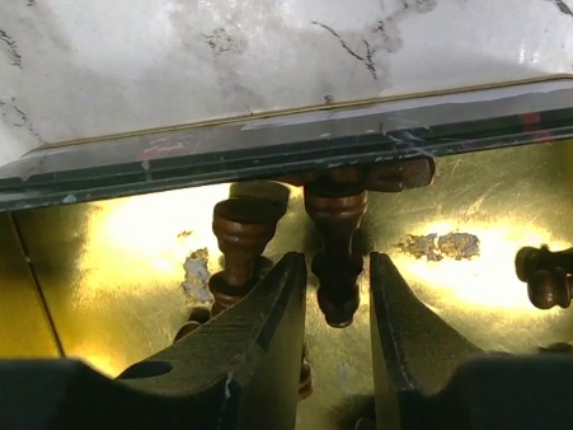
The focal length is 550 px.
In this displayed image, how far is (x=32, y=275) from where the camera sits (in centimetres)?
17.3

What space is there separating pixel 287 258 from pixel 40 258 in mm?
79

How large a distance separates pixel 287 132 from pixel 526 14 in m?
0.07

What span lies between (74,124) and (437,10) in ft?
0.34

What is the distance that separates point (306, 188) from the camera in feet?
0.45

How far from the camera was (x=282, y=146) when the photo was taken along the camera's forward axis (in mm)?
109

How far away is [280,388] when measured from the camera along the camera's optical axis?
0.354ft

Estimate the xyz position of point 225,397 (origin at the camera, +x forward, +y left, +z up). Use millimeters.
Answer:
(67, 7, -21)

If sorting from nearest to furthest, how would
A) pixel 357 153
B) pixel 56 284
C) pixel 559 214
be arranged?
1. pixel 357 153
2. pixel 559 214
3. pixel 56 284

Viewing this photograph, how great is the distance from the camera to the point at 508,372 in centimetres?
3.3

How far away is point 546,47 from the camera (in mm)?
136

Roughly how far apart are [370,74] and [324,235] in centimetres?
4.5

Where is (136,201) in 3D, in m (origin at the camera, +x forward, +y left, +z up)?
(0.162, 0.041, 0.004)

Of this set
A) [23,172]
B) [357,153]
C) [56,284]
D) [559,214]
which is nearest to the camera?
[357,153]

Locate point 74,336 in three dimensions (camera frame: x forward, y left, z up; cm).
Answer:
(18.0, 6.4, -3.7)

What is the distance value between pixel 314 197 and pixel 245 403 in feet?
0.22

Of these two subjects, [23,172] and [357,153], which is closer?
[357,153]

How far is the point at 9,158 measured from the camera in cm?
16.6

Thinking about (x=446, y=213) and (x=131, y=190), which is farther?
(x=446, y=213)

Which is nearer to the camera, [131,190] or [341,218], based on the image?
[131,190]

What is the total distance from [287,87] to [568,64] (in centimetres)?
7.6

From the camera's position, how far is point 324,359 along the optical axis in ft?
0.57

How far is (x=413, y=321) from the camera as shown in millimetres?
93
